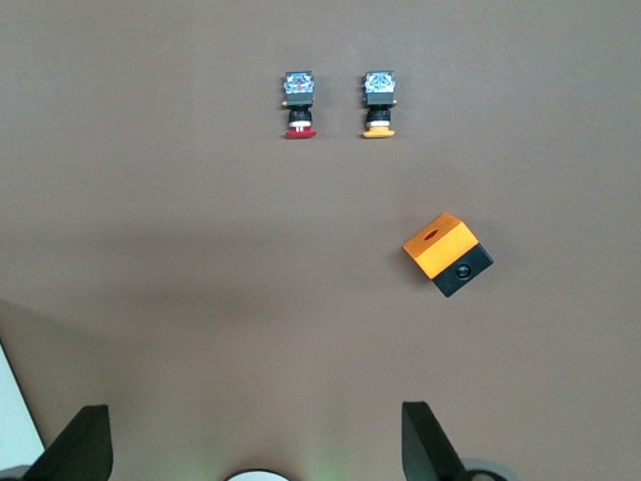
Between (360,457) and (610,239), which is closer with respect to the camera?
(610,239)

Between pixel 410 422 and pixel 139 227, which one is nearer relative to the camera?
pixel 410 422

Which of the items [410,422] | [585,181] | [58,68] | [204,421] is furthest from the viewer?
[204,421]

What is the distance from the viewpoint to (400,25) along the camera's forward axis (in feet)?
2.006

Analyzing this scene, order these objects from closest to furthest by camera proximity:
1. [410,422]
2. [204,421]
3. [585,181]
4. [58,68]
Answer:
1. [410,422]
2. [58,68]
3. [585,181]
4. [204,421]

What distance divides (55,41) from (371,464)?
2.374ft

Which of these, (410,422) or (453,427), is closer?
(410,422)

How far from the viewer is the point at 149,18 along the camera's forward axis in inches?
23.51

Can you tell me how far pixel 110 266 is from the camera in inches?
26.01

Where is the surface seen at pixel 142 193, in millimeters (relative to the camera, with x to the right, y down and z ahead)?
(-235, -63, 642)

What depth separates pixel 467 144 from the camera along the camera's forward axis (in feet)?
2.117

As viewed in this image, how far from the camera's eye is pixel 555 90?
635 millimetres

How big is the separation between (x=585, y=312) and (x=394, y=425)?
0.307 meters

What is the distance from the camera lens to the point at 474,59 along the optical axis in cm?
62.4

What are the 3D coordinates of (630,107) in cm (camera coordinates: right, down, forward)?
(38.9, -16.8, 64.3)

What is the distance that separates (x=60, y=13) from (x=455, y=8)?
0.490 metres

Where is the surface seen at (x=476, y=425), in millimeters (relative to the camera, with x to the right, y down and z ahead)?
(223, 265, 730)

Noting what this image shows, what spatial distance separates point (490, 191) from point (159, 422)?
1.852ft

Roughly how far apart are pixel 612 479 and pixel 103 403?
752mm

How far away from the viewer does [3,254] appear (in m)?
0.651

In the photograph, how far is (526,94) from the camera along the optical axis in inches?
25.00

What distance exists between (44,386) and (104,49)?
47.9cm

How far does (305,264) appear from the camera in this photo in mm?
671
